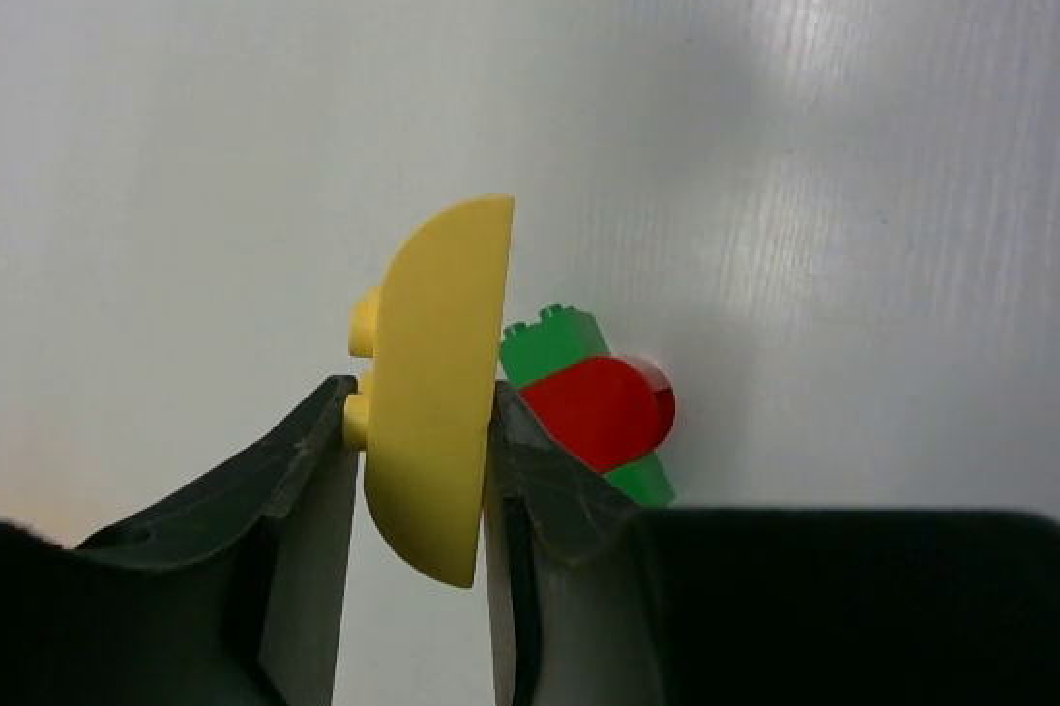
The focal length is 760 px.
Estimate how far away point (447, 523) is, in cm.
12.5
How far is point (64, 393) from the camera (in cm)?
45.4
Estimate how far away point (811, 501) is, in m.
0.26
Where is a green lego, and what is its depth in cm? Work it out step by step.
Position in the image: (550, 345)
Edges: (540, 318), (560, 370)
Apparent size = √((560 - 540)² + (370 - 318)²) = 56 px
True size ≈ 2.1 cm
Distance = focal length · true size / apparent size = 760 · 2.1 / 56 = 28.5 cm
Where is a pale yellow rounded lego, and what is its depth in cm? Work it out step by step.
Position in the image: (430, 329)
Edges: (400, 555), (437, 214)
Apparent size = √((437 - 400)² + (555 - 214)²) = 343 px
True size ≈ 5.7 cm
Distance = focal length · true size / apparent size = 760 · 5.7 / 343 = 12.6 cm
